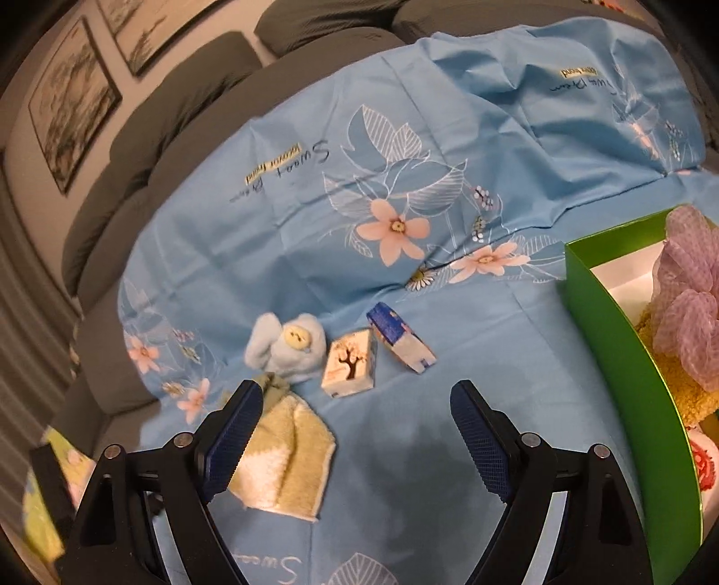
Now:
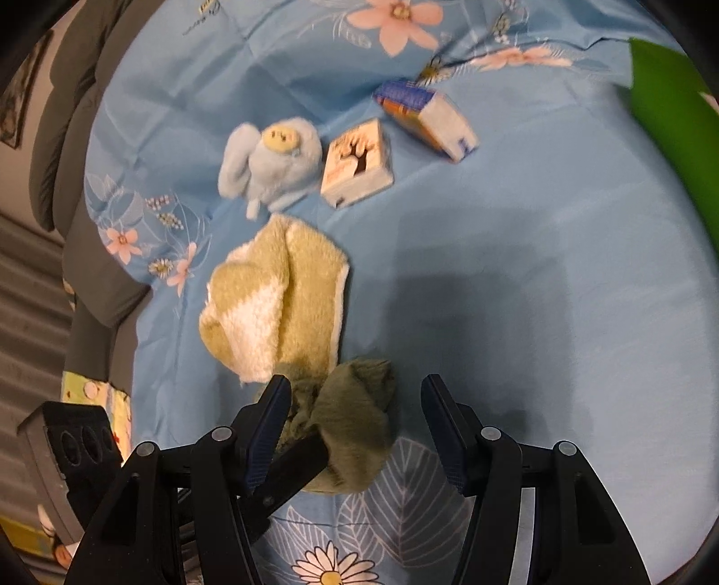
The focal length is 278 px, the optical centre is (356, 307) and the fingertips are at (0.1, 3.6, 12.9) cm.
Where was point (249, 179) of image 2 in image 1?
[268, 359]
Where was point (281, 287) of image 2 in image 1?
[288, 451]
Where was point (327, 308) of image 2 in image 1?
[318, 470]
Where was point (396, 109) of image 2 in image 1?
[379, 335]
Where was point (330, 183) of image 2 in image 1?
[329, 381]
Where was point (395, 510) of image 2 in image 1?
out of view
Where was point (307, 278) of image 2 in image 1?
[305, 447]
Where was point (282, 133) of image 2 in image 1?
[299, 335]
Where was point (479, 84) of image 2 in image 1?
[448, 299]
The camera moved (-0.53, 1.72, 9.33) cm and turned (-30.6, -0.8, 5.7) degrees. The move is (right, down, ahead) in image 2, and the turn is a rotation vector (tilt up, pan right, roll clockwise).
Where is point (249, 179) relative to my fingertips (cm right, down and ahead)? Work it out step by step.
Match in image 1: (268, 359)
Lens distortion: too large to triangulate
Depth ≈ 22.9 cm
Right of the camera ≈ -10.2 cm
Down from the camera ≈ -12.2 cm
Offset = (right, down, depth) − fingertips = (-10.2, -12.2, 22.9) − (0.1, 3.6, 12.9) = (-10.3, -15.8, 10.0) cm
Between the fingers? no
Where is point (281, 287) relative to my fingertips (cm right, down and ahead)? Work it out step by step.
Match in image 1: (288, 451)
Lens distortion: too large to triangulate
Depth ≈ 17.9 cm
Right of the camera ≈ -5.0 cm
Down from the camera ≈ -1.4 cm
Offset = (right, down, depth) − fingertips = (-5.0, -1.4, 17.9) − (0.1, 3.6, 12.9) = (-5.1, -5.0, 5.0) cm
Between the fingers? no
